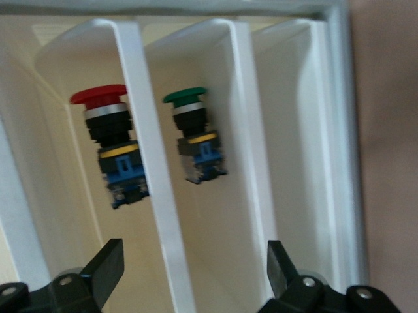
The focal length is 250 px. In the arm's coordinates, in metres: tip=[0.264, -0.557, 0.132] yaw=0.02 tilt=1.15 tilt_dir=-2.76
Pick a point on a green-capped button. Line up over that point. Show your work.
Green-capped button: pixel (195, 130)
Where the gripper would land: (254, 233)
Error right in the image ≈ -0.070 m
Error up in the image ≈ 0.060 m
Image right, in the arm's axes = (cos(yaw), sin(yaw)) = (cos(0.02), sin(0.02)) = (1.000, 0.020)
Image up, in the arm's axes = (-sin(yaw), cos(yaw)) = (-0.020, 1.000)
Move = error right * image right + error up * image up = -0.070 * (1.000, 0.020) + 0.060 * (-0.020, 1.000) = (-0.071, 0.059) m
Target = tip + move = (0.264, -0.557) + (-0.071, 0.059) = (0.193, -0.498) m
Distance to move = sqrt((-0.071)^2 + 0.059^2) = 0.092 m
Lined up before the move (within 0.02 m)? 0.092 >= 0.02, so no
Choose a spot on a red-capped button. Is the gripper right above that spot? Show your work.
Red-capped button: pixel (110, 124)
Where the gripper would land: (254, 233)
Error right in the image ≈ -0.054 m
Error up in the image ≈ 0.079 m
Image right, in the arm's axes = (cos(yaw), sin(yaw)) = (cos(0.02), sin(0.02)) = (1.000, 0.020)
Image up, in the arm's axes = (-sin(yaw), cos(yaw)) = (-0.020, 1.000)
Move = error right * image right + error up * image up = -0.054 * (1.000, 0.020) + 0.079 * (-0.020, 1.000) = (-0.056, 0.078) m
Target = tip + move = (0.264, -0.557) + (-0.056, 0.078) = (0.208, -0.479) m
Distance to move = sqrt((-0.056)^2 + 0.078^2) = 0.096 m
Lined up (within 0.02 m)? 0.096 >= 0.02, so no
